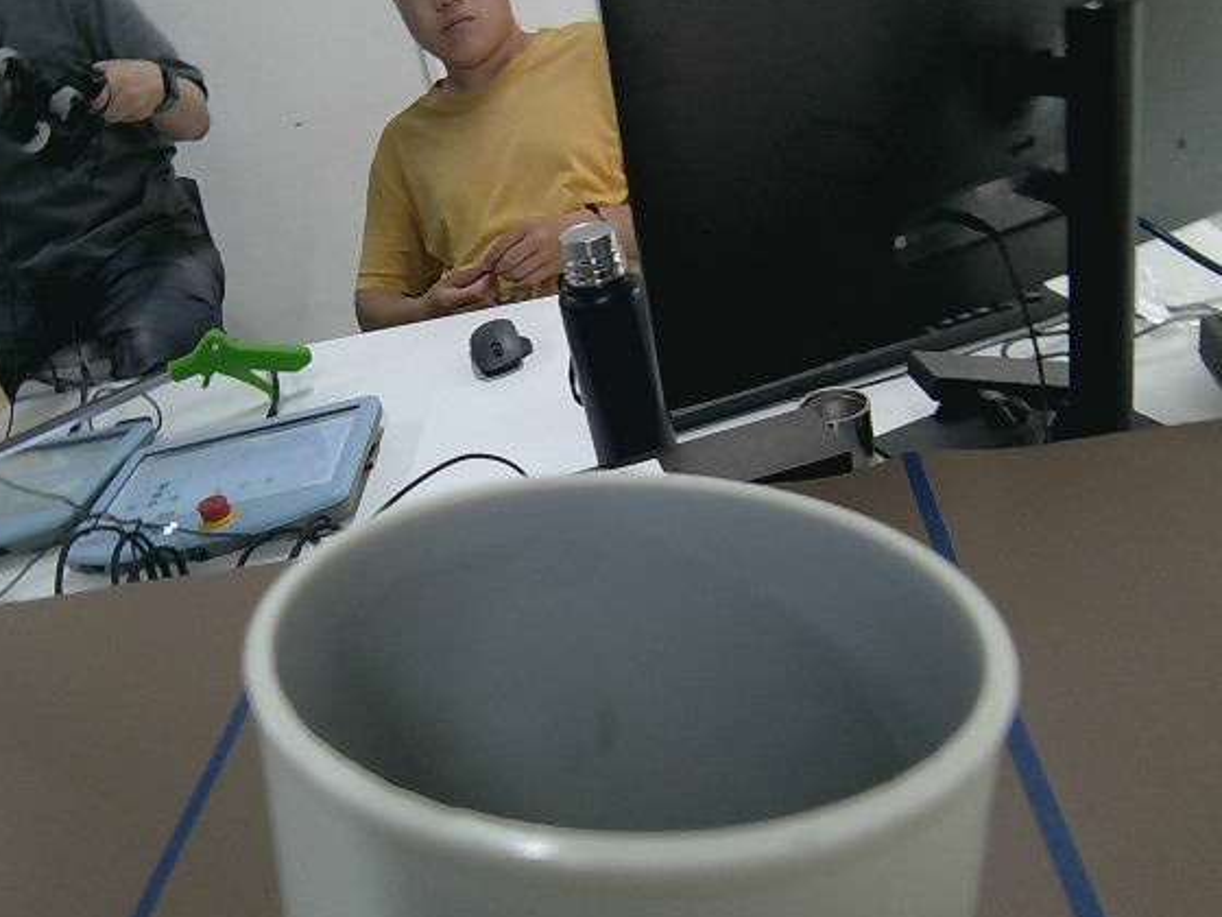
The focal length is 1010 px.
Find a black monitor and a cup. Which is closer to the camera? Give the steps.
Black monitor: at (832, 81), depth: about 60.8 cm
Cup: at (594, 717), depth: about 15.3 cm
Compare the depths: 15.3 < 60.8
Closer to the camera: cup
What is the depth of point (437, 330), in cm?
138.7
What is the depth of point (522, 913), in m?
0.087
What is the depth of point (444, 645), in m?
0.147
